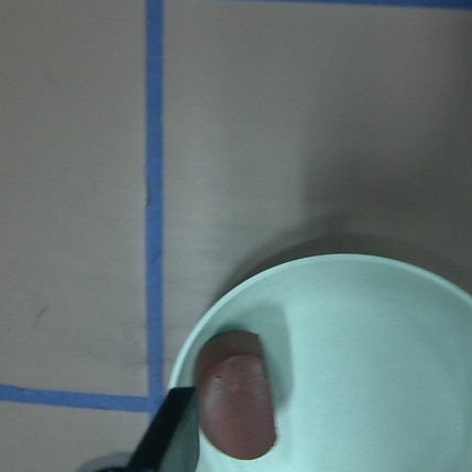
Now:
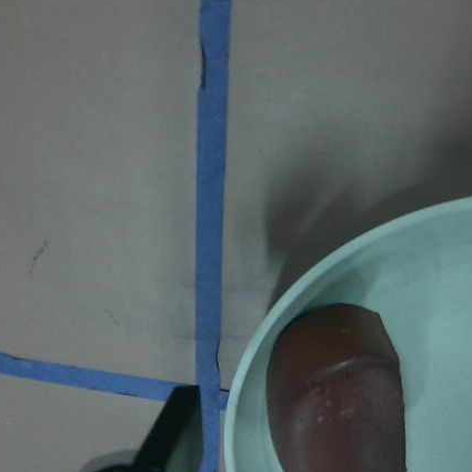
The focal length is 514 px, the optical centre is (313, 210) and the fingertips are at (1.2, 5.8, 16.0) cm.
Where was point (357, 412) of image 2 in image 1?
[239, 387]
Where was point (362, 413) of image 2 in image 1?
[242, 388]
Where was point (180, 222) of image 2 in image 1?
[135, 286]
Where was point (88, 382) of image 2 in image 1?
[72, 402]
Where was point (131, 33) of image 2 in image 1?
[103, 176]
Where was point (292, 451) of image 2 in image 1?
[204, 413]
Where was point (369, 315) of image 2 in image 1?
[251, 335]
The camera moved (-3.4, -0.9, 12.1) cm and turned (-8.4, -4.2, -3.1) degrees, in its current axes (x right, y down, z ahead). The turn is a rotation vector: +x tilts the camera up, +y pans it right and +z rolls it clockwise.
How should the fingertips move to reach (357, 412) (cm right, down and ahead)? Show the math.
Same point in image 1: (239, 387)
Lens distortion: small
Corrected for the turn = (239, 387) rotated by (8.4, 4.2, 3.1) degrees = (272, 302)
Parallax in y = 302 − 412 = -110 px
Pixels from centre = 302 − 210 = 92 px
Depth = (focal length × move down − pixels from centre × move ahead) / parallax = (514 × (-0.9) − 92 × 12.1) / (-110) = (-462.6 − 1113.2) / (-110) = -1575.8 / (-110) = 14.3 cm
Right of the camera = (x − centre x) × depth / focal length = (357 − 313) × 14.3 / 514 = 1.2 cm
Down from the camera = (y − centre y) × depth / focal length = (412 − 210) × 14.3 / 514 = 5.6 cm
From the fingertips = (right, down, depth) − fingertips = (1.2, 5.6, 14.3) − (1.2, 5.8, 16.0) = (0.0, -0.2, -1.7) cm
If I closed now, would that point be between the fingertips? yes
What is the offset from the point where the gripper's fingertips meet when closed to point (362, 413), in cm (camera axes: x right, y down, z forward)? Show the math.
Same point in image 1: (242, 388)
Lens distortion: small
Corrected for the turn = (242, 388) rotated by (8.4, 4.2, 3.1) degrees = (275, 303)
Parallax in y = 303 − 413 = -110 px
Pixels from centre = 303 − 210 = 93 px
Depth = (focal length × move down − pixels from centre × move ahead) / parallax = (514 × (-0.9) − 93 × 12.1) / (-110) = (-462.6 − 1125.3) / (-110) = -1587.9 / (-110) = 14.4 cm
Right of the camera = (x − centre x) × depth / focal length = (362 − 313) × 14.4 / 514 = 1.4 cm
Down from the camera = (y − centre y) × depth / focal length = (413 − 210) × 14.4 / 514 = 5.7 cm
From the fingertips = (right, down, depth) − fingertips = (1.4, 5.7, 14.4) − (1.2, 5.8, 16.0) = (0.2, -0.1, -1.6) cm
If I closed now, would that point be between the fingertips? yes
